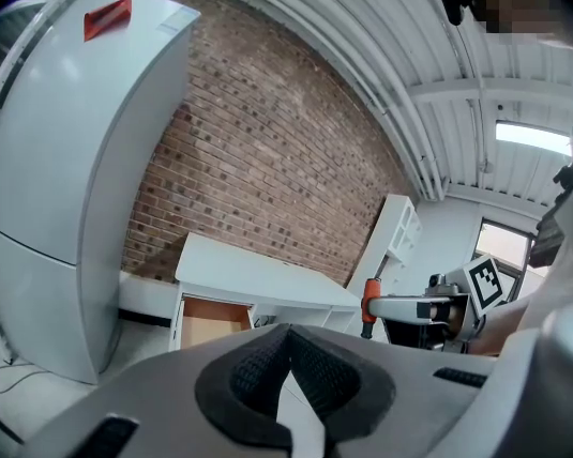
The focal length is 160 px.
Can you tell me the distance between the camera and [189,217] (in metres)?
0.95

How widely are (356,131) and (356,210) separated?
834mm

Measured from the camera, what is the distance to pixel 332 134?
134.6cm

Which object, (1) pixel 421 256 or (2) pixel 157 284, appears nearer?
(2) pixel 157 284

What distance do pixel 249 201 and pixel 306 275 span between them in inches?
28.05

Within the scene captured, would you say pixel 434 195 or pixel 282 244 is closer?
pixel 282 244

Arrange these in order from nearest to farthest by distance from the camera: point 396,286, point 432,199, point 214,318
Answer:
point 214,318 → point 396,286 → point 432,199

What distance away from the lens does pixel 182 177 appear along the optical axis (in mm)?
883

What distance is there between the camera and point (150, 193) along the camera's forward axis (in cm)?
80.6

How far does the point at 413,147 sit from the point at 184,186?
241.2 centimetres

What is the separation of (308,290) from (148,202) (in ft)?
3.60

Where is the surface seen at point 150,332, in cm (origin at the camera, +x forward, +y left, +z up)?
(79.5, 95.2, -68.7)

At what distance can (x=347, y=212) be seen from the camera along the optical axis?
64.59 inches

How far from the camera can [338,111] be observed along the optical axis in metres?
1.33

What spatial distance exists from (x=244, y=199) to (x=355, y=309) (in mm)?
1085

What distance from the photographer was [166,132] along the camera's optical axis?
0.78m

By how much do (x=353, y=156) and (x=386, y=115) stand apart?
655mm

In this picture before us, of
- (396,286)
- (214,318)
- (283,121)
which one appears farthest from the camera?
(396,286)

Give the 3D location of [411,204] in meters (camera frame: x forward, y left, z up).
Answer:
(1.730, -1.553, 0.333)

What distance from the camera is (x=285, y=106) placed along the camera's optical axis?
1.09 meters

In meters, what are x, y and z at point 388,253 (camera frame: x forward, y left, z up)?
(1.752, -1.229, -0.272)

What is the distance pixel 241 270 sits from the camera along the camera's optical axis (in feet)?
2.50

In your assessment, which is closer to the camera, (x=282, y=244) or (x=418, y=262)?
(x=282, y=244)
